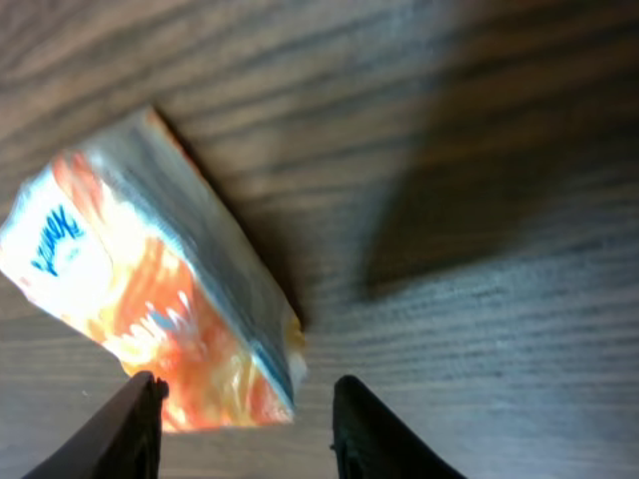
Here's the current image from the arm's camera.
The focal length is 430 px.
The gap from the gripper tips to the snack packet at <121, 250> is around 0.043 meters.
